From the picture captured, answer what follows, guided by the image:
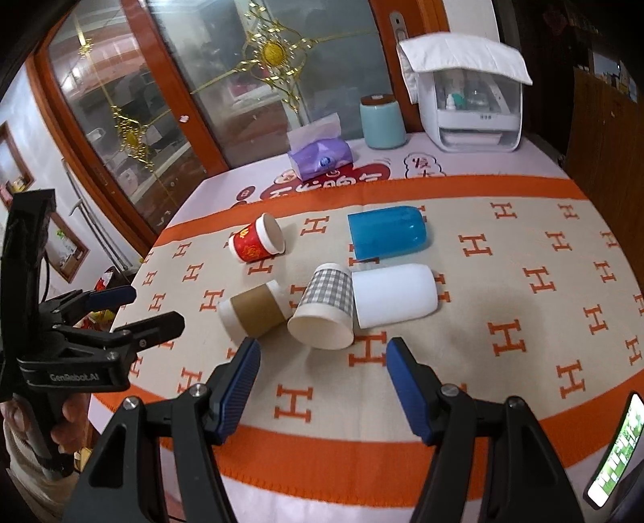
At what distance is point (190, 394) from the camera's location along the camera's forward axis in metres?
0.073

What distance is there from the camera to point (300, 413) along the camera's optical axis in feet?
0.812

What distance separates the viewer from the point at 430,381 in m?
0.083

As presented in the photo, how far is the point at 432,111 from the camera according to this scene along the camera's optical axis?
0.419m

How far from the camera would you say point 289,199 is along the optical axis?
1.683ft

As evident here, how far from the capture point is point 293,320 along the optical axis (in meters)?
0.257

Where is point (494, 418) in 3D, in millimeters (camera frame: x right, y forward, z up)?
(61, 61, -51)

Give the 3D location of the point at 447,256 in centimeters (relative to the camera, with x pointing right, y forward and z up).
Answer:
(17.8, 31.9, 3.0)

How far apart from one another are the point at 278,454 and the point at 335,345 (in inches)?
5.81

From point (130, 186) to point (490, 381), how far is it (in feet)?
5.015

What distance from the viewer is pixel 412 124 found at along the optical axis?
1.879 ft

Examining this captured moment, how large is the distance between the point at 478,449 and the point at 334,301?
22.7 cm

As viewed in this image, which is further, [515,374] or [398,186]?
[398,186]

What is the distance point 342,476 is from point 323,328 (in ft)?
0.552

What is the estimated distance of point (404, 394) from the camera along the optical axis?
0.297ft

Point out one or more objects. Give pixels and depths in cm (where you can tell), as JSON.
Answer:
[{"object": "brown-sleeved paper cup", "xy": [254, 309], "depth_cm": 28.7}, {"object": "blue plastic cup", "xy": [386, 231], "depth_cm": 31.0}, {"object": "white appliance", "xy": [471, 108], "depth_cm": 37.5}, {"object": "phone", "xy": [616, 450]}, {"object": "white plastic cup", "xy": [395, 295], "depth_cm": 25.2}, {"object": "grey plaid paper cup", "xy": [328, 307], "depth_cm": 24.8}]

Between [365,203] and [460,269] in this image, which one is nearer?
[460,269]
